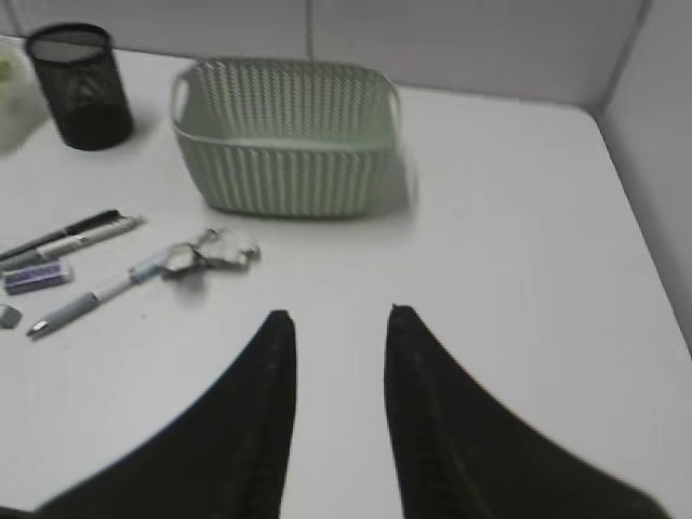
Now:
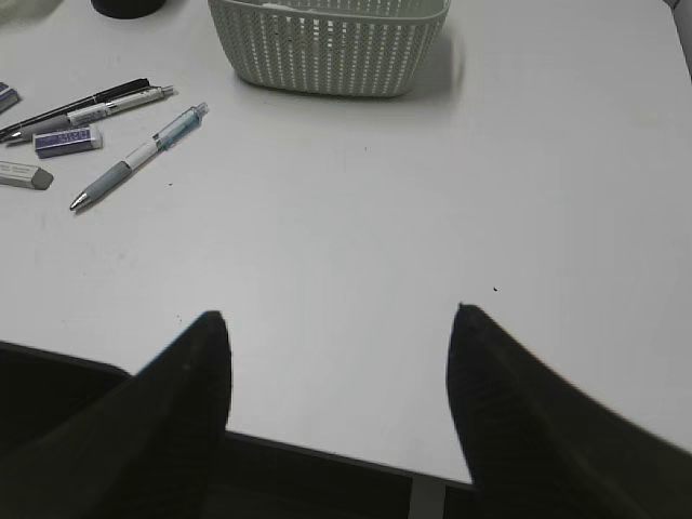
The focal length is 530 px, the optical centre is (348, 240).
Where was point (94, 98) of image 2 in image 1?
[65, 232]
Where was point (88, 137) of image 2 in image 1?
[59, 272]
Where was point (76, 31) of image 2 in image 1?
[48, 167]
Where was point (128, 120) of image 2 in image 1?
[98, 251]
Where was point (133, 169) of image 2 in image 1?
[101, 300]
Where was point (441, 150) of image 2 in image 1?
[403, 265]
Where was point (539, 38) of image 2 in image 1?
[482, 156]
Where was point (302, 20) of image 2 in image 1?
[267, 154]
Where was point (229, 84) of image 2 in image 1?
[200, 211]
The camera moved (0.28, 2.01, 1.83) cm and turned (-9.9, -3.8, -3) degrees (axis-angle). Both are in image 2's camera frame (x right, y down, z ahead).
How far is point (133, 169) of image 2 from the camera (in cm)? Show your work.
In image 1: (101, 300)
Lens distortion: small
Corrected for the turn = (101, 300) rotated by (9.9, 3.8, 3) degrees = (143, 196)
Parallax in y = 196 − 169 = 27 px
Pixels from centre = 196 − 240 = -44 px
Depth = (focal length × move down − pixels from centre × move ahead) ÷ parallax = (530 × 2.01 − (-44) × 1.83) ÷ 27 = (1065.3 − (-80.52)) ÷ 27 = 1145.82 ÷ 27 = 42.4 cm
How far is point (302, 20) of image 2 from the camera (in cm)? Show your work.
In image 1: (267, 154)
Lens distortion: small
Corrected for the turn = (267, 154) rotated by (9.9, 3.8, 3) degrees = (307, 54)
Parallax in y = 54 − 20 = 34 px
Pixels from centre = 54 − 240 = -186 px
Depth = (focal length × move down − pixels from centre × move ahead) ÷ parallax = (530 × 2.01 − (-186) × 1.83) ÷ 34 = (1065.3 − (-340.38)) ÷ 34 = 1405.68 ÷ 34 = 41.3 cm
